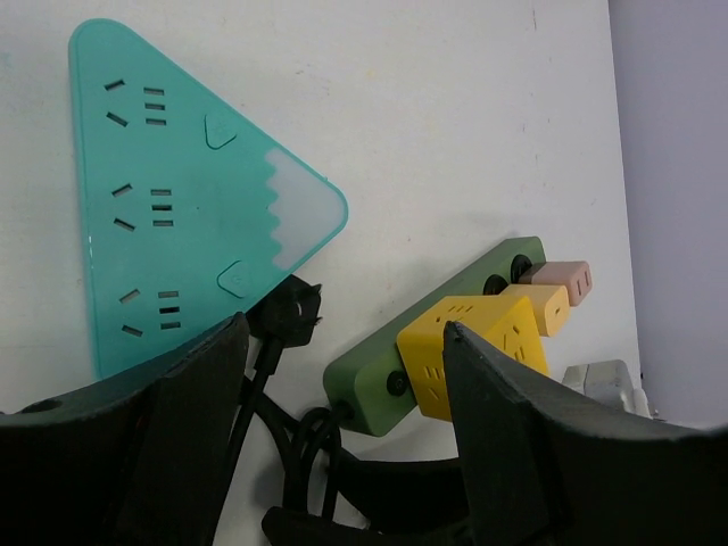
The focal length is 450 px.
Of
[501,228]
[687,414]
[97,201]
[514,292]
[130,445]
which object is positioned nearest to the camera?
[130,445]

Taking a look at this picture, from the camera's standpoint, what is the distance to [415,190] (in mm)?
336

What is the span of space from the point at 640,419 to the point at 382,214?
0.249 m

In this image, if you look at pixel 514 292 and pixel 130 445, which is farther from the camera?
pixel 514 292

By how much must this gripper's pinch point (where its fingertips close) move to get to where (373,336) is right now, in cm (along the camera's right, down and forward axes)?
(1.3, 2.2, 14.4)

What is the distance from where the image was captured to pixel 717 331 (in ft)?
2.088

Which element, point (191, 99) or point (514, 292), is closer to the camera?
point (191, 99)

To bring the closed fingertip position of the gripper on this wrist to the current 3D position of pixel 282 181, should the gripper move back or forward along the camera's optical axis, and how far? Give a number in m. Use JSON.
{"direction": "forward", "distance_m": 0.060}

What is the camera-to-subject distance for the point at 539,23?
0.492 meters

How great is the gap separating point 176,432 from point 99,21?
0.540ft

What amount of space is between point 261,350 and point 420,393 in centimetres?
10.0

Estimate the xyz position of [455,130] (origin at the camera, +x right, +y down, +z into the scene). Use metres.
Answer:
(0.079, -0.123, 0.374)

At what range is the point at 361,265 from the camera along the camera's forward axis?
0.970 ft

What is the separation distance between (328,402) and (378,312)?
69 millimetres

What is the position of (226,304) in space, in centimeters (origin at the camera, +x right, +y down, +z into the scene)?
(-5.9, 1.2, 19.4)

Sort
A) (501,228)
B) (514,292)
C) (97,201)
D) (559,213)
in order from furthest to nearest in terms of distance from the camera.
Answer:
(559,213), (501,228), (514,292), (97,201)

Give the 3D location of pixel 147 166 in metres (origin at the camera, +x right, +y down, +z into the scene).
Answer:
(-0.087, -0.044, 0.178)

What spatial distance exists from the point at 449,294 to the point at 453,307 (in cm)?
5.2

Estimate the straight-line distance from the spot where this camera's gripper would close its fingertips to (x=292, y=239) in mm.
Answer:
75

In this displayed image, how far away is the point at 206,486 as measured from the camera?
0.367 ft

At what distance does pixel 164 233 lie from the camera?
181 mm

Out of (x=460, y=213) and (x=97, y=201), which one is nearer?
(x=97, y=201)

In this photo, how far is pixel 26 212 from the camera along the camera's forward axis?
178 mm

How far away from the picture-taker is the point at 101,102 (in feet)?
0.557

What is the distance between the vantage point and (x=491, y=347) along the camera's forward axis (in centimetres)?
11.4

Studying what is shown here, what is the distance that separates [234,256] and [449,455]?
0.799ft

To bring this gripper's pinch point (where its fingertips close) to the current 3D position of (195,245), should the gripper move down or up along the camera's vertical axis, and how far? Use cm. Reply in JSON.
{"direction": "up", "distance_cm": 3.1}
